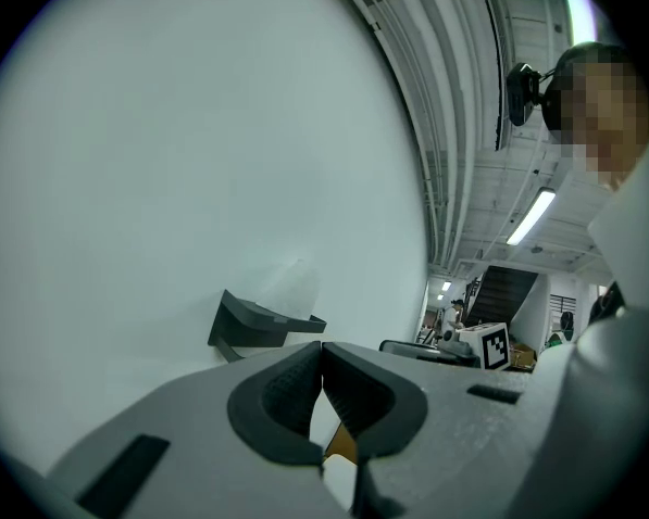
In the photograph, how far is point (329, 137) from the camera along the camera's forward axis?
37.1 centimetres

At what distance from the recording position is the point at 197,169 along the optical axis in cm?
17.2

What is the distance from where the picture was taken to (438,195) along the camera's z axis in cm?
165.5

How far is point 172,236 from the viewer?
6.40 inches

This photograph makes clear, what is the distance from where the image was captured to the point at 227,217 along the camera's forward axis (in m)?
0.220

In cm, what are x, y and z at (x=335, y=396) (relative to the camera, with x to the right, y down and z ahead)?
(0.8, 8.5, 8.3)

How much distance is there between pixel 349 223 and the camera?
490mm

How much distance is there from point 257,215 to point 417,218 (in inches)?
65.56

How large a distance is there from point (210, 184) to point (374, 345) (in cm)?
107.2

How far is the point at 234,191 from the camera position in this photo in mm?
220

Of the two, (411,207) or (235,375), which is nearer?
(235,375)

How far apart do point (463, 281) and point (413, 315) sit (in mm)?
2657

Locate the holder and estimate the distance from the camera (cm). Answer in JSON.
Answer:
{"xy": [256, 321], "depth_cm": 17.9}

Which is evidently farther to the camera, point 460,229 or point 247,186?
point 460,229

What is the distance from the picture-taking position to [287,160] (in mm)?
287

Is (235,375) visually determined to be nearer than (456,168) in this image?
Yes

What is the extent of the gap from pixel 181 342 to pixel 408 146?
159.7 cm

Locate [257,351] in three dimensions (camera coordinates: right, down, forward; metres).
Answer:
(-0.133, 0.184, 0.285)
